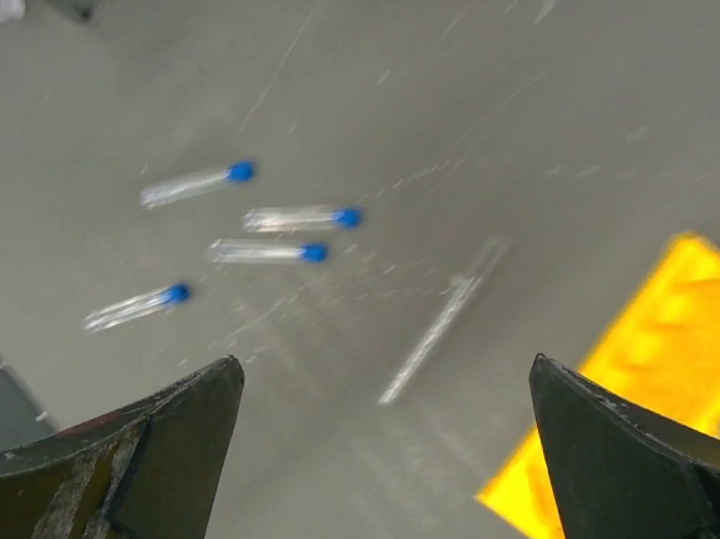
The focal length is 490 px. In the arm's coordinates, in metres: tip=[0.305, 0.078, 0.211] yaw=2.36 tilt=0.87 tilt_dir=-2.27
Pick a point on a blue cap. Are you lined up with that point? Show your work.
Blue cap: pixel (242, 171)
Spot straight below the gripper: (416, 330)
Error right in the image ≈ -0.130 m
Error up in the image ≈ 0.116 m
Image right, in the arm's axes = (cos(yaw), sin(yaw)) = (cos(2.36), sin(2.36)) = (-0.710, 0.704)
Image up, in the arm's axes = (-sin(yaw), cos(yaw)) = (-0.704, -0.710)
Move = error right * image right + error up * image up = -0.130 * (-0.710, 0.704) + 0.116 * (-0.704, -0.710) = (0.011, -0.174) m
Goal = tip + move = (0.305, 0.078) + (0.011, -0.174) = (0.316, -0.096) m
Distance to move = sqrt(0.011^2 + (-0.174)^2) = 0.174 m
Lined up (within 0.02 m)? 0.174 >= 0.02, so no
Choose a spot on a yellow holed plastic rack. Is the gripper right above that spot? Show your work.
Yellow holed plastic rack: pixel (679, 339)
Spot straight below the gripper: (416, 330)
Error right in the image ≈ 0.175 m
Error up in the image ≈ -0.003 m
Image right, in the arm's axes = (cos(yaw), sin(yaw)) = (cos(2.36), sin(2.36)) = (-0.710, 0.704)
Image up, in the arm's axes = (-sin(yaw), cos(yaw)) = (-0.704, -0.710)
Move = error right * image right + error up * image up = 0.175 * (-0.710, 0.704) + (-0.003) * (-0.704, -0.710) = (-0.122, 0.125) m
Goal = tip + move = (0.305, 0.078) + (-0.122, 0.125) = (0.183, 0.203) m
Distance to move = sqrt((-0.122)^2 + 0.125^2) = 0.175 m
Lined up (within 0.02 m)? 0.175 >= 0.02, so no
